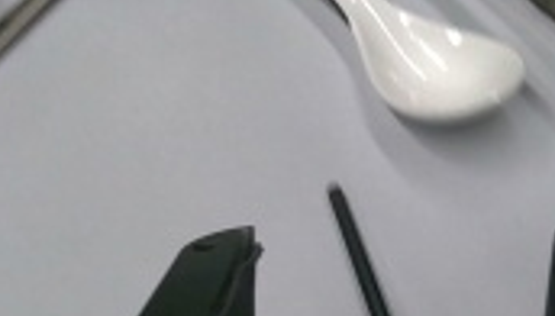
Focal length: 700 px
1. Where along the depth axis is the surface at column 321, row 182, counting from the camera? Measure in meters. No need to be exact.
0.22 m
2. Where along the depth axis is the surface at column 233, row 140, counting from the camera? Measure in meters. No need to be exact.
0.23 m
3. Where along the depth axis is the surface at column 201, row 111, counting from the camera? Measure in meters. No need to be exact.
0.25 m
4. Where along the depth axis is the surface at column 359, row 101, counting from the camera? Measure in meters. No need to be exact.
0.24 m
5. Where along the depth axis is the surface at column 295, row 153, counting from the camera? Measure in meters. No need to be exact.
0.23 m
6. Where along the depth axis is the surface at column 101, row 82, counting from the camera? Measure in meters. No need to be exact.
0.26 m
